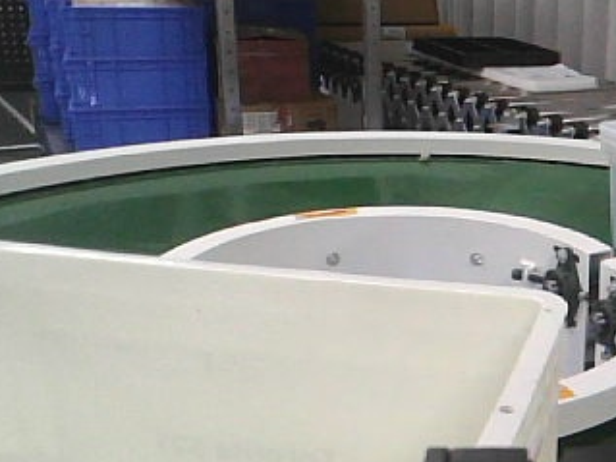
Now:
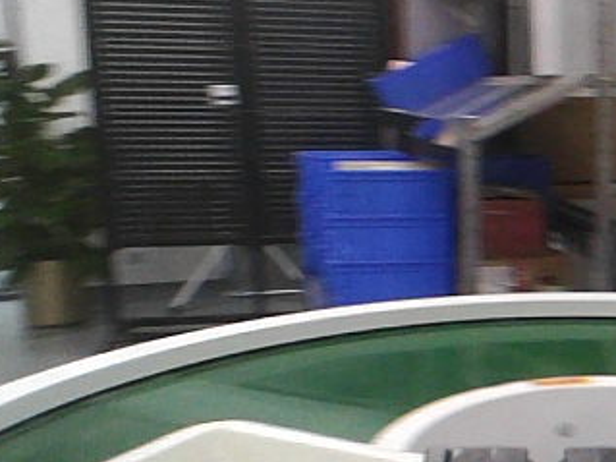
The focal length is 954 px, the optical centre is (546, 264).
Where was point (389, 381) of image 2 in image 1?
[147, 221]
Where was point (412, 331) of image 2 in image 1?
[170, 173]
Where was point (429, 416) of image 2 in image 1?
[192, 249]
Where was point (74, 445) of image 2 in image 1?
out of view
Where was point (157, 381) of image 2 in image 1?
out of view
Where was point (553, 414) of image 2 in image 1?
[320, 243]
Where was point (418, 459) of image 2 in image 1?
[171, 260]
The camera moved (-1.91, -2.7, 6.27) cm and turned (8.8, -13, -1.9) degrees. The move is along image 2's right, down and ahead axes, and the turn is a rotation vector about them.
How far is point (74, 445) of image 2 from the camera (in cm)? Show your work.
Same point in image 1: out of view, so can't triangulate
Depth by eye ≈ 113.7 cm
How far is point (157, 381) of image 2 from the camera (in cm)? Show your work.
Same point in image 1: out of view, so can't triangulate
Depth by eye ≈ 138.2 cm
